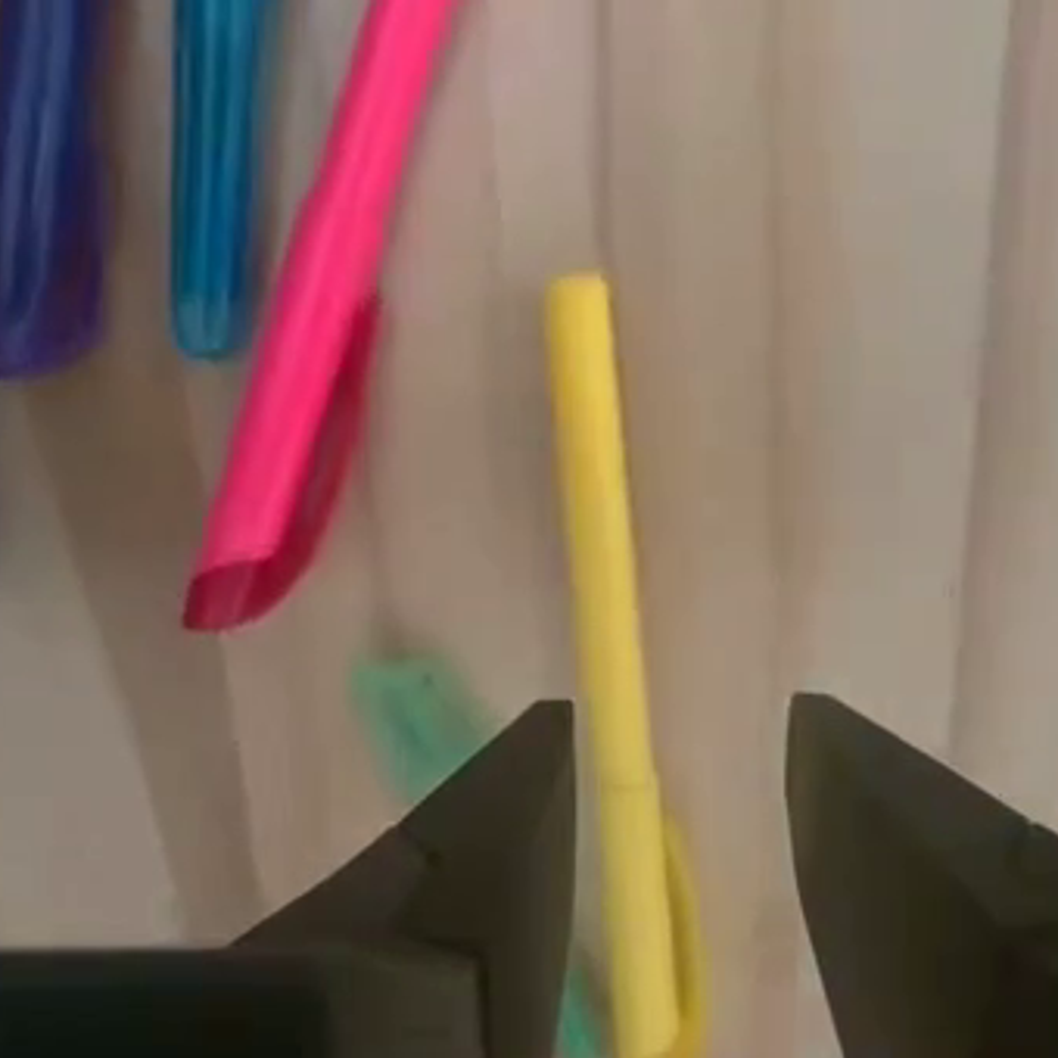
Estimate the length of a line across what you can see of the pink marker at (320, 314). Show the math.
True span ≈ 1.5 cm
Opposite edges: (268, 300), (376, 329)
Apparent span = sqrt((376 - 268)^2 + (329 - 300)^2) = 112 px
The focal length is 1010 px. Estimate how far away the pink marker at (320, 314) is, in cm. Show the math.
Depth = focal length * true span / apparent span = 1010 * 1.5 / 112 = 13.5 cm
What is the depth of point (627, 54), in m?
0.14
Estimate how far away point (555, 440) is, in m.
0.15
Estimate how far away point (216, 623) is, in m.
0.15
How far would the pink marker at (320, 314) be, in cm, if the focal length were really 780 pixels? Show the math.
Depth = focal length * true span / apparent span = 780 * 1.5 / 112 = 10.4 cm
